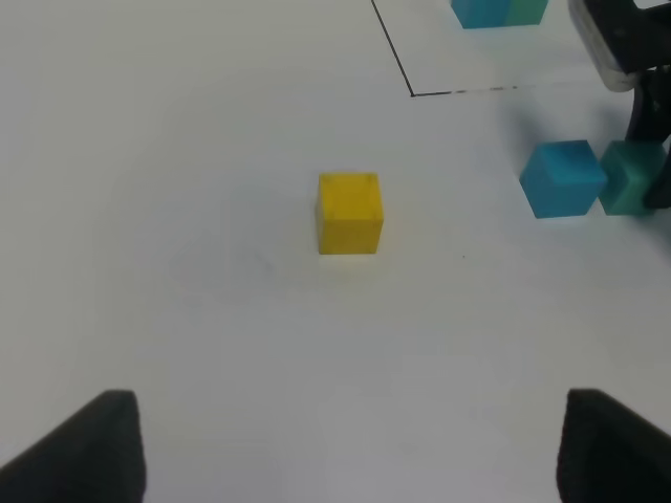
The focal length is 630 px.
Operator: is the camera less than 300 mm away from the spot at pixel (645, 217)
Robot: No
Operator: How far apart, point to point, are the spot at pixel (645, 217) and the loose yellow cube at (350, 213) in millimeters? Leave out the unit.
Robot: 234
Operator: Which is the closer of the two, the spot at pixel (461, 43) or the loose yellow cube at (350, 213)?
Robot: loose yellow cube at (350, 213)
